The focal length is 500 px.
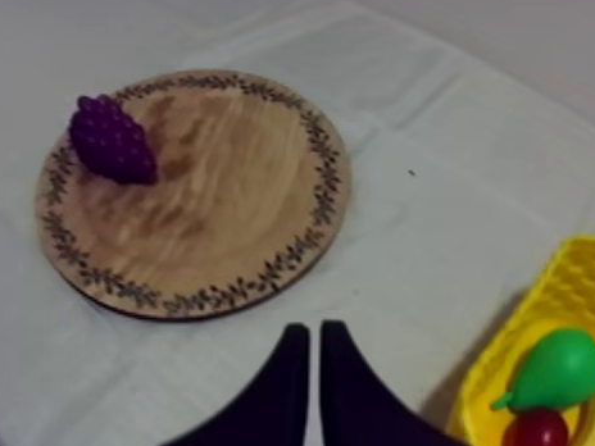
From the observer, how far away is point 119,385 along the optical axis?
13.56 inches

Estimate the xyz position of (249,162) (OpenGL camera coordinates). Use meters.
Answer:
(-0.046, 0.058, -0.477)

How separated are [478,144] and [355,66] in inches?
6.98

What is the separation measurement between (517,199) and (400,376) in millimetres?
232

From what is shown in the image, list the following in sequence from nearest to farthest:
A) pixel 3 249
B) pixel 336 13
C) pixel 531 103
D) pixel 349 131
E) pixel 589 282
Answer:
pixel 589 282 < pixel 3 249 < pixel 349 131 < pixel 531 103 < pixel 336 13

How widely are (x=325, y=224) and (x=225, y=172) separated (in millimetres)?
112

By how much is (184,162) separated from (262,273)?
0.490 feet

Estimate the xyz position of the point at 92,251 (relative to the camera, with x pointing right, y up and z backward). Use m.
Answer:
(-0.177, -0.025, -0.405)

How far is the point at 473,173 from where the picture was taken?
49.0cm

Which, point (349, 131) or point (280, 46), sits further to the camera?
point (280, 46)

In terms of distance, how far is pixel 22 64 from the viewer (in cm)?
56.2

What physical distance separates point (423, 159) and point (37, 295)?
15.38 inches

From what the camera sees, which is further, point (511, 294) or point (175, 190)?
point (175, 190)

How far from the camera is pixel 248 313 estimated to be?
0.39m

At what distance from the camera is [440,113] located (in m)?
0.54

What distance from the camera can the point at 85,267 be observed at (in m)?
0.39

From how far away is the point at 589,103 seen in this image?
1.800 ft

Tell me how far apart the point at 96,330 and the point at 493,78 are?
1.778ft

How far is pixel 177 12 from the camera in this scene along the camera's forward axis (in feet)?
2.08

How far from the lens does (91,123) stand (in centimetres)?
43.4

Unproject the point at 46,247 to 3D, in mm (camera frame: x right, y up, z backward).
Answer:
(-221, -22, -399)

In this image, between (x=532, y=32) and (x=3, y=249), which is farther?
(x=532, y=32)

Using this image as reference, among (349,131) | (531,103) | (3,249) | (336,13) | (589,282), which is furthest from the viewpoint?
(336,13)
